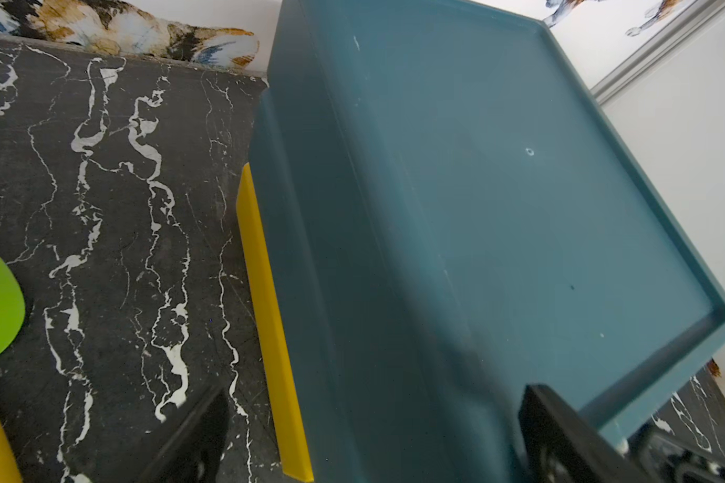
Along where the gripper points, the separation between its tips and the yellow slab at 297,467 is 5.8 centimetres.
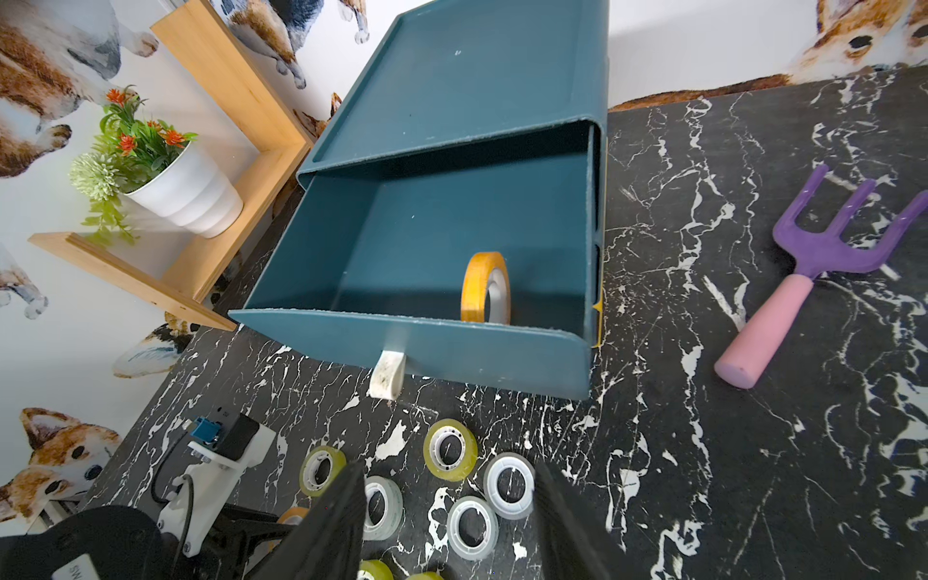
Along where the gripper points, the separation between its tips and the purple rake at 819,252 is 19.8 centimetres.
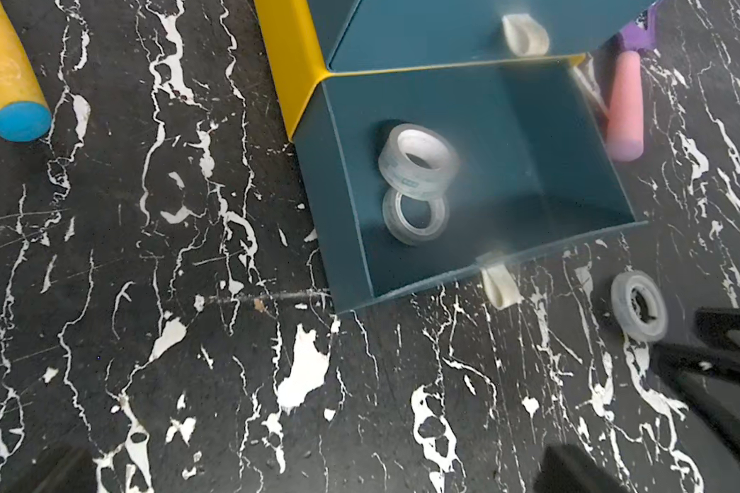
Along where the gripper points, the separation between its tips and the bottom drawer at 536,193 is 24.8 centimetres.
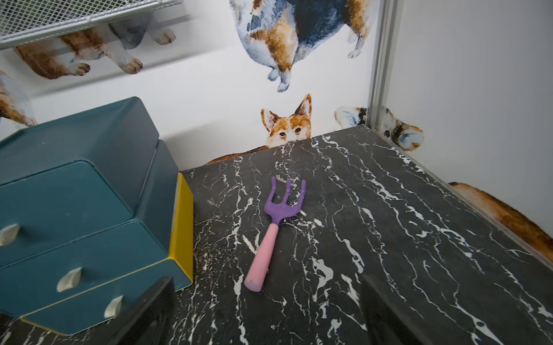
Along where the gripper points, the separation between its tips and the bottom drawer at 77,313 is 9.3 centimetres.
